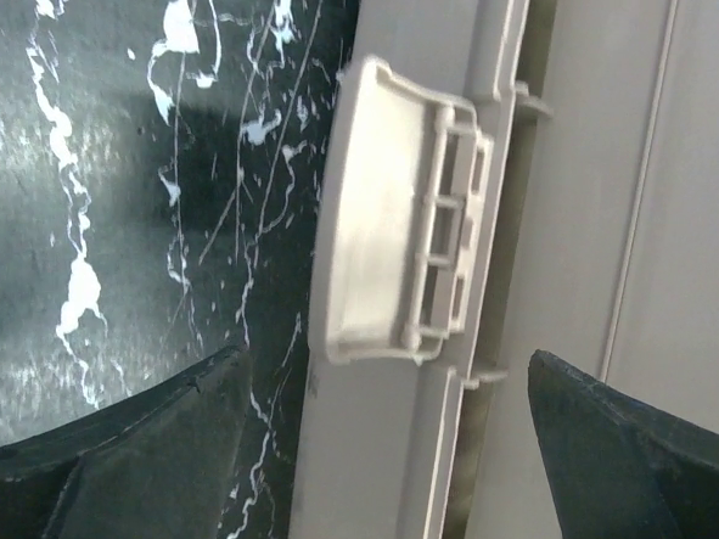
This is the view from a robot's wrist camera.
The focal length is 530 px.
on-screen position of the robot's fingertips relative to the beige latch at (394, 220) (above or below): below
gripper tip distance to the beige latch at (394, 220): 4 centimeters
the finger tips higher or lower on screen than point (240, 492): higher
